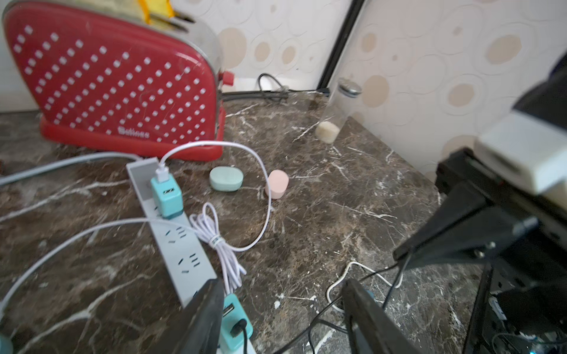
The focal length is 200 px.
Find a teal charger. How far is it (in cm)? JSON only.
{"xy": [166, 191], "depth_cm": 25.0}
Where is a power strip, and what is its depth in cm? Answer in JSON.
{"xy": [190, 268], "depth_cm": 24.2}
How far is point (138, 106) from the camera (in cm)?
29.7
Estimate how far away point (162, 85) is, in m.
0.283
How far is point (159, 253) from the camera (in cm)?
27.1
